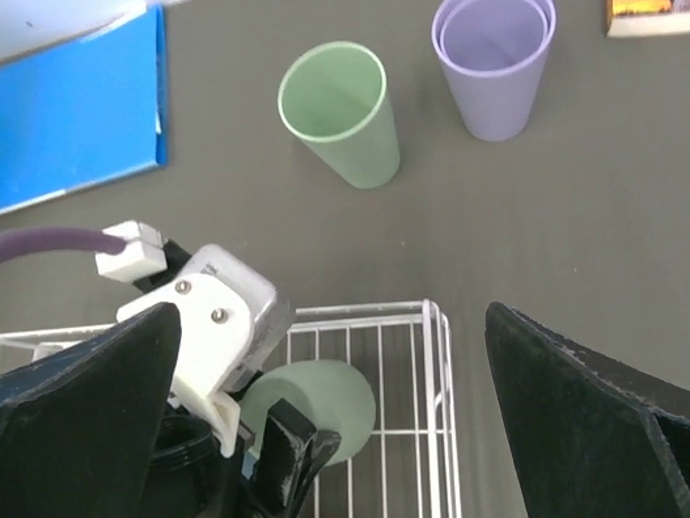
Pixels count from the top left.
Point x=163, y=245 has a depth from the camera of 193 millimeters.
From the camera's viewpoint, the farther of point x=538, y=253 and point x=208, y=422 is point x=538, y=253.
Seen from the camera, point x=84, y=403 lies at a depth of 93 millimeters.
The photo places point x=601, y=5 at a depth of 484 millimeters.
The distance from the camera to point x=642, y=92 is 451 millimeters.
